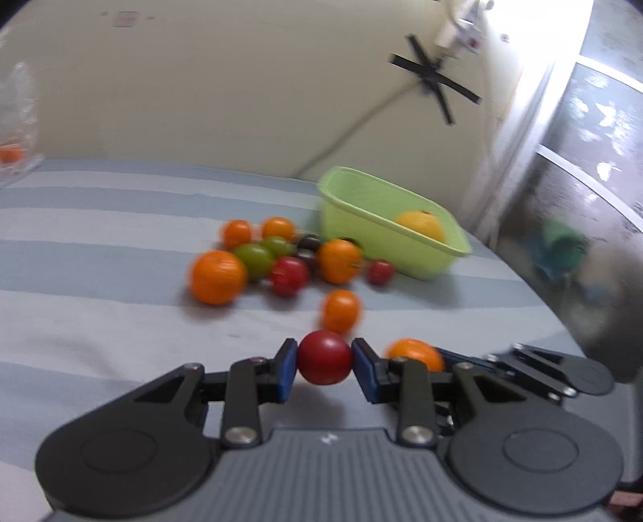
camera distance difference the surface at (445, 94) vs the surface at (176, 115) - 4.7 inches
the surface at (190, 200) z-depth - 11.8 inches
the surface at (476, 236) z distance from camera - 26.9 inches
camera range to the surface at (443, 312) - 11.3 inches
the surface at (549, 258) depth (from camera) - 20.8 inches
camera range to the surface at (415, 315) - 10.5 inches
